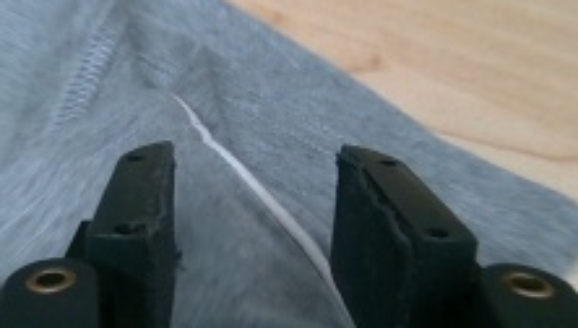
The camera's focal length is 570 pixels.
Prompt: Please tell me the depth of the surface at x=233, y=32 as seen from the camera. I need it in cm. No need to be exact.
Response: 17cm

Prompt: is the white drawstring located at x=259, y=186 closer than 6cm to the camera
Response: no

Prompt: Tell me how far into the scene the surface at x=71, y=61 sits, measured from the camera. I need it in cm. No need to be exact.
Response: 16cm

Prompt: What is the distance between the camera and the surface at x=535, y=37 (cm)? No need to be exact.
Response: 18cm

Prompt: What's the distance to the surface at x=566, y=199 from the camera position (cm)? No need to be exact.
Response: 16cm

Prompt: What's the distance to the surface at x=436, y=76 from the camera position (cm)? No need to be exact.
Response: 17cm

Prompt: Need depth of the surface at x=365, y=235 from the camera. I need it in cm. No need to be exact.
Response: 9cm

